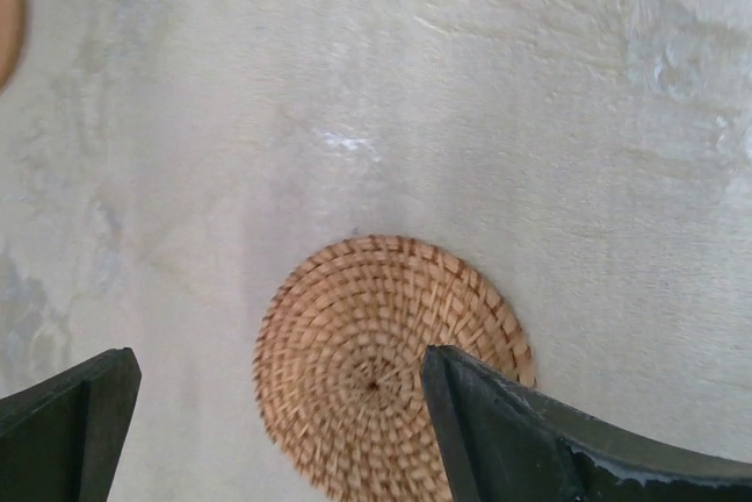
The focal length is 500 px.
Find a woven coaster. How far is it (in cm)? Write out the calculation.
Position in the image: (389, 374)
Opposite edges: (313, 485), (458, 257)
Size in the image = sqrt((458 - 313)**2 + (485 - 257)**2) = 270 px
Actual size ~ 10.8 cm
Distance from the camera = focal length * actual size / size in the image = 500 * 10.8 / 270 = 20.0 cm
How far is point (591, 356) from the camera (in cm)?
16.0
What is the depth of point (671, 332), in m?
0.15
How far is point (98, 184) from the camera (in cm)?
24.7
